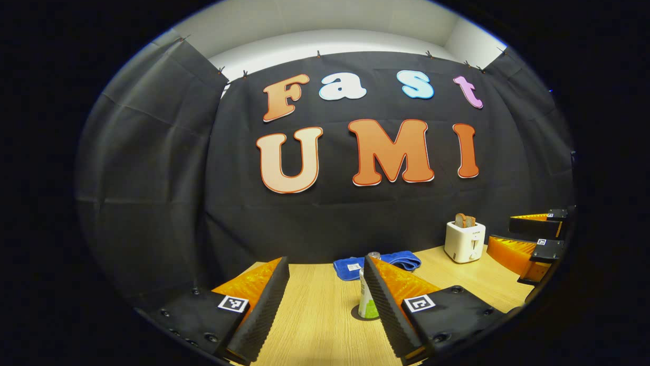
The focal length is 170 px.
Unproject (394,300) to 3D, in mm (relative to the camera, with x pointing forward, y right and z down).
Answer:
(63, 37, 70)

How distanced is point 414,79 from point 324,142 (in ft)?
1.914

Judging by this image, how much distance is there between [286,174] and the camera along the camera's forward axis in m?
0.610

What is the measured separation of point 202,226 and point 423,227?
0.969 metres

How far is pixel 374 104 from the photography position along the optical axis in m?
0.586

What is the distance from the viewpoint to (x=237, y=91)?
0.633m

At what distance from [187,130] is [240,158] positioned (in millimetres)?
340

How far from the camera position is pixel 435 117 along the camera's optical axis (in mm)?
562

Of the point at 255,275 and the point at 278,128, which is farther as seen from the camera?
the point at 278,128

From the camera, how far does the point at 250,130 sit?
620 millimetres

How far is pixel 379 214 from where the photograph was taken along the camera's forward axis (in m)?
0.579

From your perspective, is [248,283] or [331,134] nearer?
[248,283]

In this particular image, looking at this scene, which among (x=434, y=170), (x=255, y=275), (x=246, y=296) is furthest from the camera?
(x=434, y=170)

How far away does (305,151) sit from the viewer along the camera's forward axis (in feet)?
1.966

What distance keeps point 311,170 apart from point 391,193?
0.304m

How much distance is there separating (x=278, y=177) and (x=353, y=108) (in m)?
0.415

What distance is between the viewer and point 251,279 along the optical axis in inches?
3.44

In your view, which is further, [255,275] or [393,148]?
[393,148]

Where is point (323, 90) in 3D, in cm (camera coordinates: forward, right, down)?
(59.8, -0.6, -43.4)

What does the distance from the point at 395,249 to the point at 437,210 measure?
0.246 m

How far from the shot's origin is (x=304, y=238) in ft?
1.969

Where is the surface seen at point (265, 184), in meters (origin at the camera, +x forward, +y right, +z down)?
(0.605, -0.223, 0.004)

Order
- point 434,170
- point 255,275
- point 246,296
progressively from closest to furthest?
point 246,296 → point 255,275 → point 434,170
